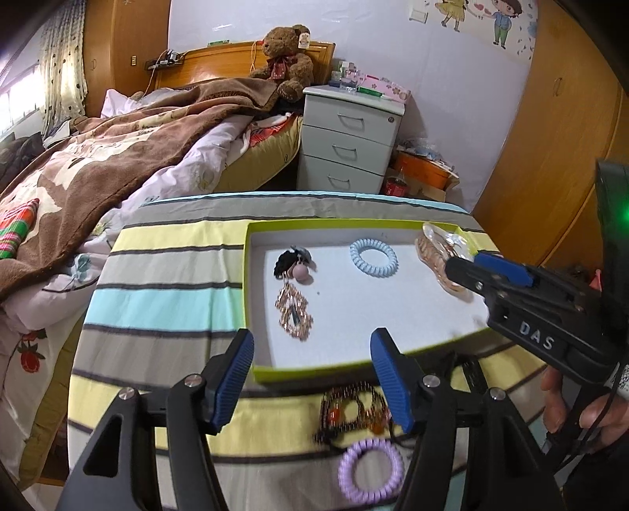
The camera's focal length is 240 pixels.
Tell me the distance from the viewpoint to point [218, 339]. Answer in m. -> 0.186 m
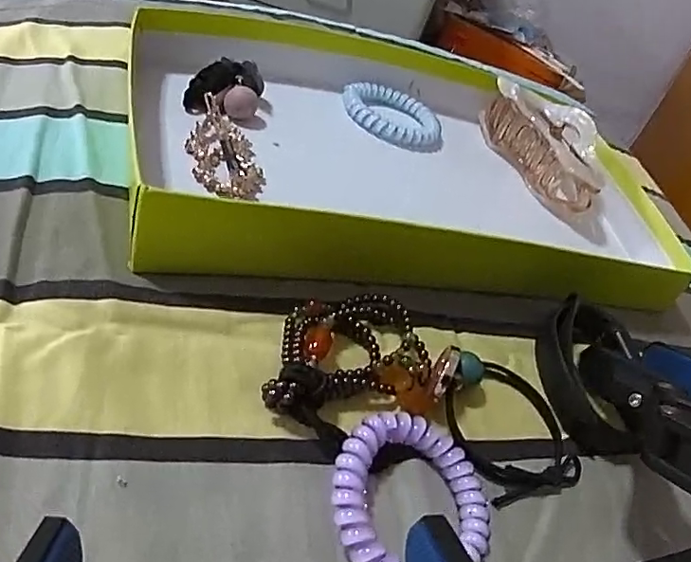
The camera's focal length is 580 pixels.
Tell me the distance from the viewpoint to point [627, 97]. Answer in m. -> 1.393 m
